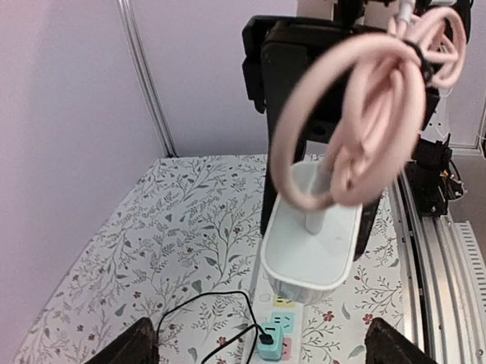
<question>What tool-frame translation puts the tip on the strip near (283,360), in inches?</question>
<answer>Right 1.2 in, down 9.9 in, forward 5.5 in</answer>
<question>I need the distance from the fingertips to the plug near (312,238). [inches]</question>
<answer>1.7 in</answer>
